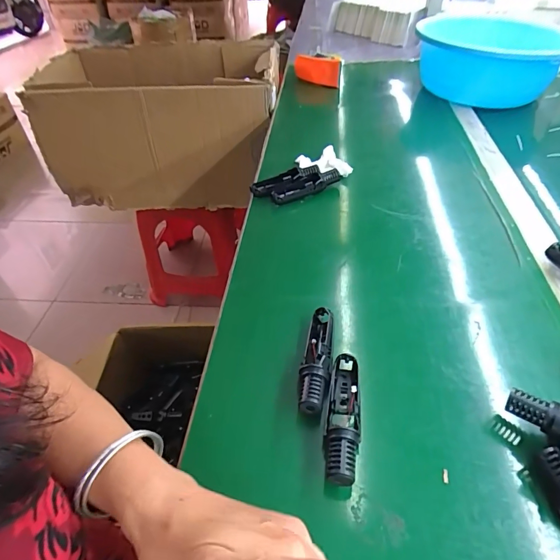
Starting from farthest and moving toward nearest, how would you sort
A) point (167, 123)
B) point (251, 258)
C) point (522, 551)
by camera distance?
point (167, 123)
point (251, 258)
point (522, 551)

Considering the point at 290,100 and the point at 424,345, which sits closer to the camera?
the point at 424,345

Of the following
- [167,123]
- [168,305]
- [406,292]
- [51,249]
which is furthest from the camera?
[51,249]

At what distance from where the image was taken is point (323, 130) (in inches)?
35.97

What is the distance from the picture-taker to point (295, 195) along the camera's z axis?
0.645 metres

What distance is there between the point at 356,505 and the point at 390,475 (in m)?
0.039

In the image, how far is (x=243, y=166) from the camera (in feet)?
3.448

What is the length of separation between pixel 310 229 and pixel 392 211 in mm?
130

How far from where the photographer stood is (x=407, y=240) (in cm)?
54.8

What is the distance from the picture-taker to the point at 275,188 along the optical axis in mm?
653

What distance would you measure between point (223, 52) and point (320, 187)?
855 millimetres

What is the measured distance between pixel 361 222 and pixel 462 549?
41.5 cm

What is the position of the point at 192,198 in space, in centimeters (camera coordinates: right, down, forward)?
(-25.1, -23.4, 110.8)

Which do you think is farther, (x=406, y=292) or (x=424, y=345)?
(x=406, y=292)

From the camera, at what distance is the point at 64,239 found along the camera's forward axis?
6.406 feet

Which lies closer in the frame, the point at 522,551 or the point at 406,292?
the point at 522,551

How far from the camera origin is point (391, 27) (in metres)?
1.233

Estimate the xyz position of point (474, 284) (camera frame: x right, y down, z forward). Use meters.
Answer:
(0.241, 0.005, 0.480)

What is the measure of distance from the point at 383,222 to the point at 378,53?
1.023m

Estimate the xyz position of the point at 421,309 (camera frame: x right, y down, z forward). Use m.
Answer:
(0.167, 0.035, 0.457)

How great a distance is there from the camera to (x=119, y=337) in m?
0.975

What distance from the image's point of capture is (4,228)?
199.9cm

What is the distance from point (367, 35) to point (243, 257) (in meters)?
1.181
